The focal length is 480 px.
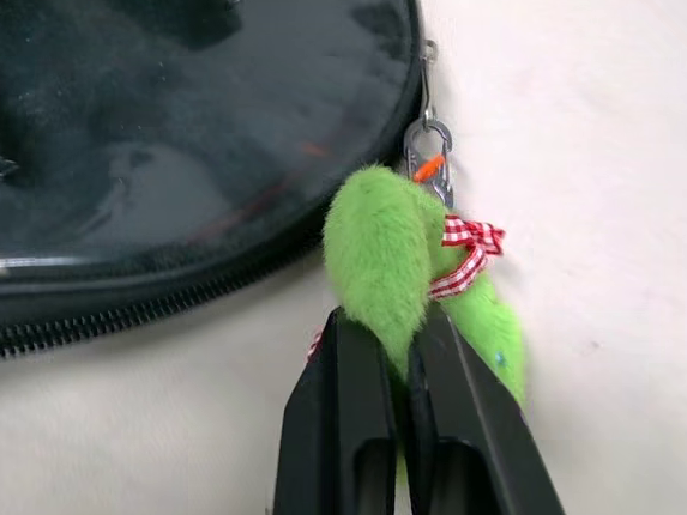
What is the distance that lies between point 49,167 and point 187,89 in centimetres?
3.7

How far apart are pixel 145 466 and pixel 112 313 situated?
3.3 cm

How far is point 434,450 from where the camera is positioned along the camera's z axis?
61 millimetres

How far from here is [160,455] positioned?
3.83 inches

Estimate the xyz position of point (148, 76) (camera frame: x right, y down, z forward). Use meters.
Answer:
(-0.047, -0.044, 0.113)

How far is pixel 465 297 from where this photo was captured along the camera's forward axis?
0.106 metres

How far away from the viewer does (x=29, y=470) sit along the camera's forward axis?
0.092m

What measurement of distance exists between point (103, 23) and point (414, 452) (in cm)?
12.5

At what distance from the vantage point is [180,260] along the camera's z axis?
9.8 cm

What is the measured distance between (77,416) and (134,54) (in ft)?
0.282

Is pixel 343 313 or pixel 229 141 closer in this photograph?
pixel 343 313

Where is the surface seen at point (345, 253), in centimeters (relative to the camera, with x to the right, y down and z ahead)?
(0.0, -0.1, 8.2)

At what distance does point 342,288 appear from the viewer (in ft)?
0.266

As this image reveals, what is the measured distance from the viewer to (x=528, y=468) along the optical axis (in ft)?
0.198

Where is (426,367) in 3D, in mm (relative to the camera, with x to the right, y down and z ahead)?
(12, 16, 67)

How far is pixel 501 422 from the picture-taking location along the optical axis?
0.210ft

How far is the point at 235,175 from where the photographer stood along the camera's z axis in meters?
0.112

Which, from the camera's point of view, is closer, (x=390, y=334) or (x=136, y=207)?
(x=390, y=334)

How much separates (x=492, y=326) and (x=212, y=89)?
8.9cm

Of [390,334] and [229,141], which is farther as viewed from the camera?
[229,141]

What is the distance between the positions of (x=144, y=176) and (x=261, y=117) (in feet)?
0.108
